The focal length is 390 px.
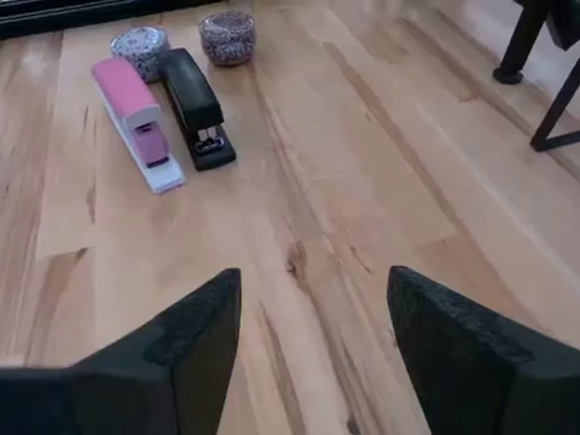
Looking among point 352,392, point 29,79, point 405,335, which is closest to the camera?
point 405,335

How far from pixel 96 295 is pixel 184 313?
227mm

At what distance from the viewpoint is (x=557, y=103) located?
0.311 meters

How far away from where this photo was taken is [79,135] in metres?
0.377

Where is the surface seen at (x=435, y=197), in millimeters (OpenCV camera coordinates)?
(115, -16, 312)

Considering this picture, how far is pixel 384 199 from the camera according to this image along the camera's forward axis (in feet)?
1.027

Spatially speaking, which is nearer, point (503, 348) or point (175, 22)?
point (503, 348)

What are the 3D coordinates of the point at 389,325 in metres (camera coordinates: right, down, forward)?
(0.063, 0.068, 0.247)

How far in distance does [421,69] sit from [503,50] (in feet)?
0.349

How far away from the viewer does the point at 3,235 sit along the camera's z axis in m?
0.303

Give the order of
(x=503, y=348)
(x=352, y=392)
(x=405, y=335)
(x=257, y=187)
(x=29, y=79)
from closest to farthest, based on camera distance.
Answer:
(x=503, y=348), (x=405, y=335), (x=352, y=392), (x=257, y=187), (x=29, y=79)

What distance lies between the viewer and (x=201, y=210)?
12.30 inches

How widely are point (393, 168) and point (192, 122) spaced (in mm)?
170

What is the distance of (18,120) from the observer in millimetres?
395

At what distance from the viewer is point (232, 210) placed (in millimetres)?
311

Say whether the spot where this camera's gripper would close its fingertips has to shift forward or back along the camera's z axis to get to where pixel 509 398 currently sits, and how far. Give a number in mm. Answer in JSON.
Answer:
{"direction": "back", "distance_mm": 49}

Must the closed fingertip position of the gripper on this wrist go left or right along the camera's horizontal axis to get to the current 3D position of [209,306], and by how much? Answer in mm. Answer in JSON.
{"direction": "left", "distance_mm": 25}

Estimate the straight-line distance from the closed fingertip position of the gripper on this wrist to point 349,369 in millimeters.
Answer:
143

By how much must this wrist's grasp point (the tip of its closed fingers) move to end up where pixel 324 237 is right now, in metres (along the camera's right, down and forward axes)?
(0.016, -0.004, 0.183)

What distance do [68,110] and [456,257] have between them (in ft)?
1.296

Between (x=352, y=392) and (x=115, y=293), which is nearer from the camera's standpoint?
(x=352, y=392)

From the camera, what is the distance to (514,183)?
0.320 m

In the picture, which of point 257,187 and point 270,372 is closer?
point 270,372

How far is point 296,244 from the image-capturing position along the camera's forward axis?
11.37 inches

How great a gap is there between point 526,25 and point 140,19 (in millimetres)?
461

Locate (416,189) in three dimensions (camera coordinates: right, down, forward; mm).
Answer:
(102, -23, 320)

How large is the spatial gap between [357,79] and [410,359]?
375mm
